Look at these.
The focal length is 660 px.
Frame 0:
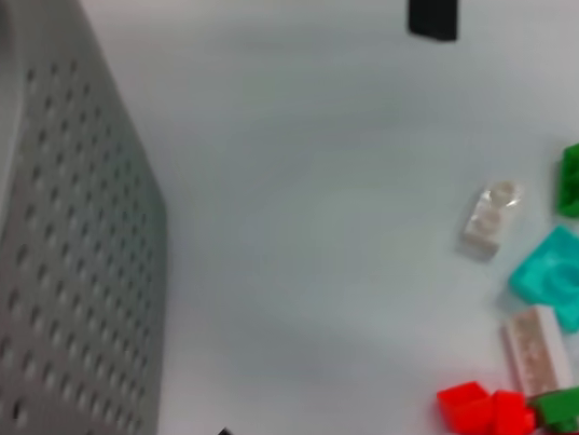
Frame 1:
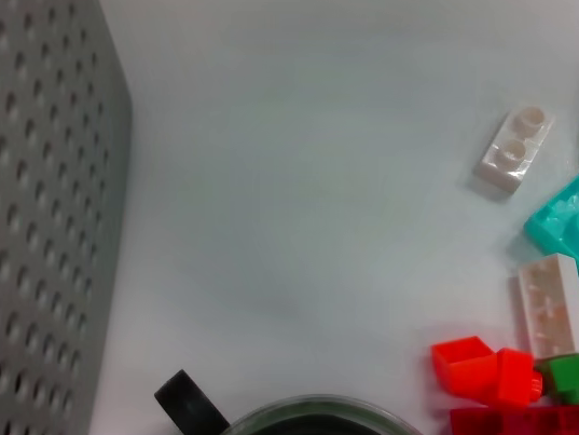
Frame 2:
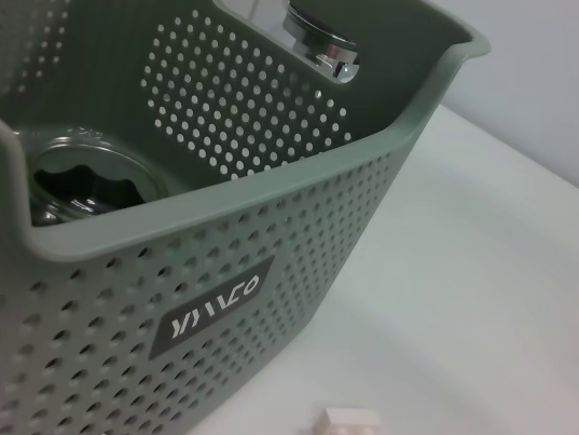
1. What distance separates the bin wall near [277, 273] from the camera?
~257 mm
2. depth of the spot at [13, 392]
~166 mm
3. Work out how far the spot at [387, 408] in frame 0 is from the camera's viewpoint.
~246 mm
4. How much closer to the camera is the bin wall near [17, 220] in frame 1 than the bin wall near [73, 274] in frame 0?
29 mm
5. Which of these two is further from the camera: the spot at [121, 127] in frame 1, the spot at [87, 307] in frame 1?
the spot at [121, 127] in frame 1
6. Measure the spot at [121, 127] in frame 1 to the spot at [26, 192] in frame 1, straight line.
~78 mm
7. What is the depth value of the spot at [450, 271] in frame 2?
~522 mm
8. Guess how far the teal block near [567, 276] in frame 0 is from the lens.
~257 mm
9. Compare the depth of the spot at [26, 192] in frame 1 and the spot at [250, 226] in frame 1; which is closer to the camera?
the spot at [26, 192] in frame 1
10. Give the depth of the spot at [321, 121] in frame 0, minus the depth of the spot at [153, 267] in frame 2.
129 mm
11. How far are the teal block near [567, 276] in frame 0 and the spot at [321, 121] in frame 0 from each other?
~125 mm
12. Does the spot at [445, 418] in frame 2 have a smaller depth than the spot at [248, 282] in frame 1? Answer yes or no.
no
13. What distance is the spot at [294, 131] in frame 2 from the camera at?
~404 mm
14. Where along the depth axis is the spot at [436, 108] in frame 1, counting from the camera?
~246 mm
